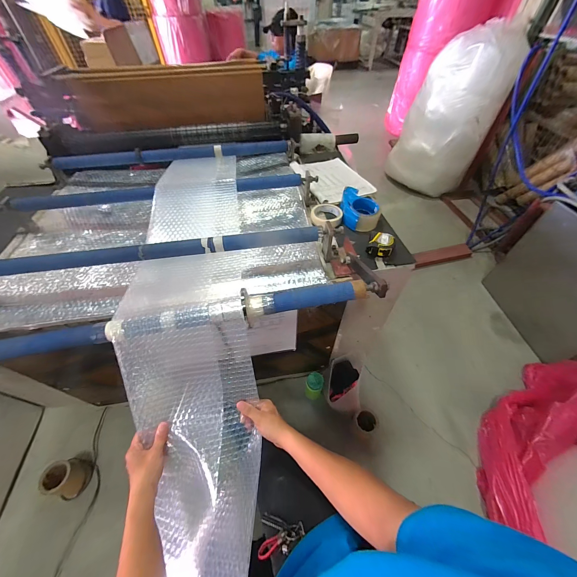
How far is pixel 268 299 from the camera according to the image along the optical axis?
0.460 m

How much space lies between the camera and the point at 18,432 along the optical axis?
101.6cm

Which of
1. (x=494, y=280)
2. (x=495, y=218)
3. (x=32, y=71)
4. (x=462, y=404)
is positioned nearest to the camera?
(x=32, y=71)

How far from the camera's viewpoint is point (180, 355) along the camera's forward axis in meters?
0.460

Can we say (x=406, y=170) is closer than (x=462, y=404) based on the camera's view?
No

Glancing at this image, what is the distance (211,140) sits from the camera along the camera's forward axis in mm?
972

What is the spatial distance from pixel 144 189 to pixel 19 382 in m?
0.965

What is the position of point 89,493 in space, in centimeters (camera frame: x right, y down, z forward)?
(-76.9, 79.3, 95.5)

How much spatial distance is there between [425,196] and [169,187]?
89.45 inches

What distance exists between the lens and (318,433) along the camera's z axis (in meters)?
1.140

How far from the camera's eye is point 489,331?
1.402 m

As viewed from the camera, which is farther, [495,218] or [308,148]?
[495,218]

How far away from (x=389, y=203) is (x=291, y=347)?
225.9 centimetres

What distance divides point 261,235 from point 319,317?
0.303 metres

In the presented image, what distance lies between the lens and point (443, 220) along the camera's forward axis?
7.145 ft

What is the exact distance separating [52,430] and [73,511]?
0.338 metres

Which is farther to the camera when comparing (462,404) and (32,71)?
(462,404)

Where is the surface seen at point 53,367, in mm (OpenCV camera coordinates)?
(-777, 262, 817)

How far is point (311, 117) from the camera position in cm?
110.6

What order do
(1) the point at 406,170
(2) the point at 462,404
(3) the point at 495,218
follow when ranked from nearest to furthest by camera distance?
(2) the point at 462,404, (3) the point at 495,218, (1) the point at 406,170

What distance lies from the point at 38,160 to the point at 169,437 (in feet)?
3.675

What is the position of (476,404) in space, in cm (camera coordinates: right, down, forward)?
(84.0, 51.8, 110.3)

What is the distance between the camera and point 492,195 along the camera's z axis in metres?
2.164
